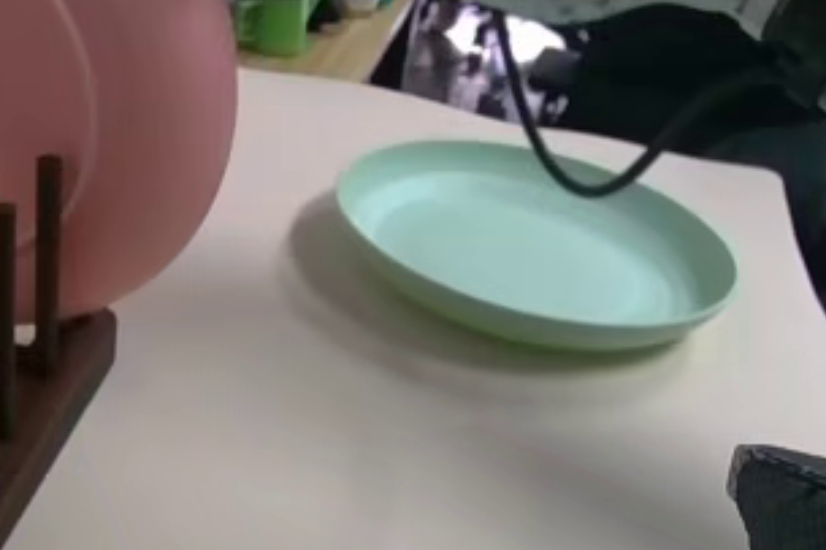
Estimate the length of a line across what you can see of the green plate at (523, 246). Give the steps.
True span ~ 18.7 cm
Endpoints: (341, 188), (717, 308)
Apparent span = sqrt((717 - 341)**2 + (308 - 188)**2) = 395 px
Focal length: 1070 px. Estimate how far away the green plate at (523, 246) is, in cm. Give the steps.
Depth = focal length * true span / apparent span = 1070 * 18.7 / 395 = 50.7 cm
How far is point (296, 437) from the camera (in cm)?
38.7
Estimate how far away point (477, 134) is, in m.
0.677
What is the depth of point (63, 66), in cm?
31.3
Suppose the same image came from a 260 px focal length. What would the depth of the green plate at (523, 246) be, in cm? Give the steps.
Depth = focal length * true span / apparent span = 260 * 18.7 / 395 = 12.3 cm
